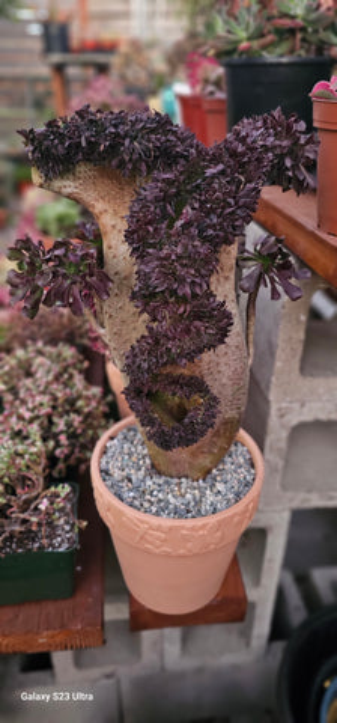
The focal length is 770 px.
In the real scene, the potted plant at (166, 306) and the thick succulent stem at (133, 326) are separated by 12 centimeters, point to point.
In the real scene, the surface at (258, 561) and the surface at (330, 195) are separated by 52 centimeters, point to point.
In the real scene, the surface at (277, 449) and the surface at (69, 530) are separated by 26 centimeters, point to point.
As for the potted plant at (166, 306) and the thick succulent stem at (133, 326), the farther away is the thick succulent stem.
